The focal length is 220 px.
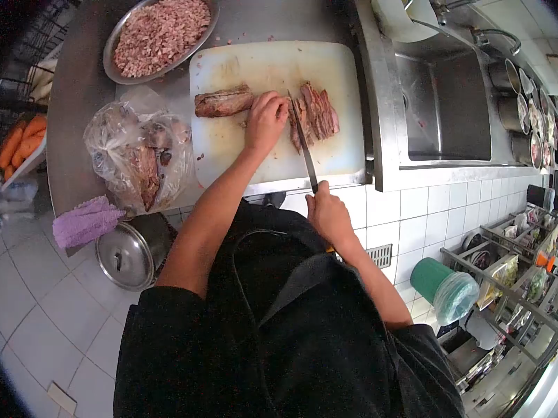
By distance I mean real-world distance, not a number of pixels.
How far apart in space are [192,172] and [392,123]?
469 millimetres

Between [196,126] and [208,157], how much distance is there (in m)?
0.08

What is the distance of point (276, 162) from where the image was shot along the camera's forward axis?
0.47m

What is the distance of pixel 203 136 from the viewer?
17.17 inches

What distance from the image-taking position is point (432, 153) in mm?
756

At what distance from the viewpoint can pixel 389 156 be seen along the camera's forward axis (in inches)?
16.93

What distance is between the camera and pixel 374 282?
0.34 meters

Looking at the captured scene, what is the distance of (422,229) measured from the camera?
148.3 centimetres

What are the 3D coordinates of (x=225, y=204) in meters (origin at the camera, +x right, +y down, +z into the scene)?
(-0.088, -0.009, 0.346)

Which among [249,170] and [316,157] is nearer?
[249,170]

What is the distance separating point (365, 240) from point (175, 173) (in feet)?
4.43

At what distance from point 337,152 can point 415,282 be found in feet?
5.91

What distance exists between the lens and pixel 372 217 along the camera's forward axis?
4.549 feet

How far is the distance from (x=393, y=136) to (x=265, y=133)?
0.29 metres

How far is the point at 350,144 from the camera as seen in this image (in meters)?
0.48

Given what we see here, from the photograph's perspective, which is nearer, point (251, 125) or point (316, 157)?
point (251, 125)

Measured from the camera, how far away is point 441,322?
108.5 centimetres

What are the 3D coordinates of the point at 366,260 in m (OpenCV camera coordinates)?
(0.160, 0.093, 0.363)

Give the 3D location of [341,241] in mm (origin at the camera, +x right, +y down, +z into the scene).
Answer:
(111, 58, 367)

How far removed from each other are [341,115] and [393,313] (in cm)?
43.4

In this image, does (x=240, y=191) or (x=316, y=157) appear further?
(x=316, y=157)
